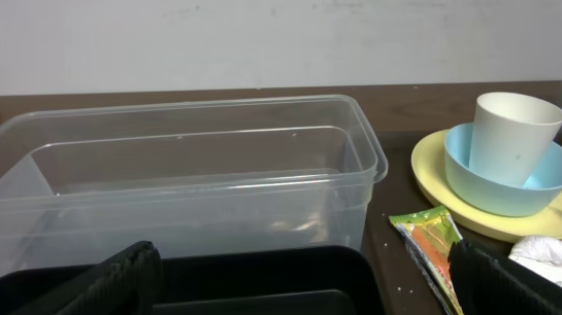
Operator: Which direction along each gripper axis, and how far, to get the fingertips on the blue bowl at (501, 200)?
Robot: In the gripper's frame, the offset from the fingertips to the blue bowl at (501, 200) is 0.182 meters to the right, 0.112 meters down and 0.180 meters forward.
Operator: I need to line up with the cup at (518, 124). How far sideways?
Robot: My estimate is 0.194 meters to the right.
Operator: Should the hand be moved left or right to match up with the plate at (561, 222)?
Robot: Going by the photo, right.
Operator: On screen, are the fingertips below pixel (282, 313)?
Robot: No.
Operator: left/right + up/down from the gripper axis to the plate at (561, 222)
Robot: To line the gripper up with the plate at (561, 222) in its own frame, it should move 0.239 meters to the right and 0.132 meters down.
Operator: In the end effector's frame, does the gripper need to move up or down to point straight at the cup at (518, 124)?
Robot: For pointing at the cup at (518, 124), the required vertical shift in the end effector's frame is down.
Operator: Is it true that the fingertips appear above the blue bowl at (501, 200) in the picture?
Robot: No.
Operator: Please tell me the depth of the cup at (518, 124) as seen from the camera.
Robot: The camera is 0.300 meters from the cup at (518, 124).
